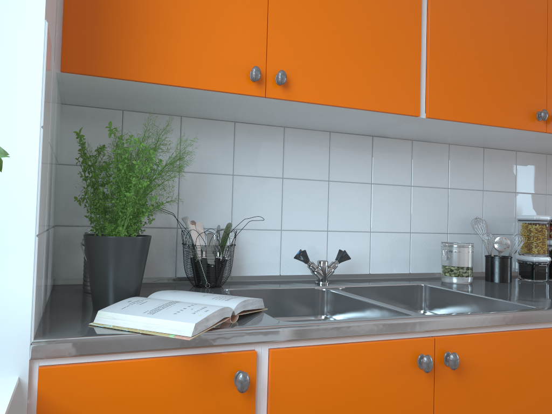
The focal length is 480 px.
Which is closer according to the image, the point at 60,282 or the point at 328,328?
the point at 328,328

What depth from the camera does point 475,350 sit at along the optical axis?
1152 mm

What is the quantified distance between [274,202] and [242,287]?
14.0 inches

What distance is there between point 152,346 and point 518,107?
4.77ft

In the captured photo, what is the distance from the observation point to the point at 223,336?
929mm

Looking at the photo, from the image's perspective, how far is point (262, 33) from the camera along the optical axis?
1.31 meters

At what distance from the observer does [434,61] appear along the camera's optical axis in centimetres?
152

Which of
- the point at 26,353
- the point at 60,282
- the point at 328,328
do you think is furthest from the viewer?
the point at 60,282

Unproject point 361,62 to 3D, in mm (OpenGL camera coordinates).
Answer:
(296, 414, -1419)

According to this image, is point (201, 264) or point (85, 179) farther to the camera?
point (201, 264)

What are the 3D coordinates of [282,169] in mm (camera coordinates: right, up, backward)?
(76, 115, -1715)

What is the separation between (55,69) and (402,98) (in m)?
0.98

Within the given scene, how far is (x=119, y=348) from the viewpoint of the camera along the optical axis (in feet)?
2.82

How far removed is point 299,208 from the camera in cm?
173

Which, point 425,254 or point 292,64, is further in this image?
point 425,254

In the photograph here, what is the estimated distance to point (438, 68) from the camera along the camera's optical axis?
4.99 ft

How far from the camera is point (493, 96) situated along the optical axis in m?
1.60

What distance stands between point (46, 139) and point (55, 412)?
494 millimetres

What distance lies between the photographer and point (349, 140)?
71.4 inches

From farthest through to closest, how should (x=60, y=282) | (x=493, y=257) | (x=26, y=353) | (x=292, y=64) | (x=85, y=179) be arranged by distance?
(x=493, y=257), (x=60, y=282), (x=292, y=64), (x=85, y=179), (x=26, y=353)

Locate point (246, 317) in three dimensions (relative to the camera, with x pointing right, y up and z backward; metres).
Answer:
(-0.03, -0.25, -1.04)

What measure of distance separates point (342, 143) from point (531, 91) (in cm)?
67

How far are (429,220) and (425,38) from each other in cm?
75
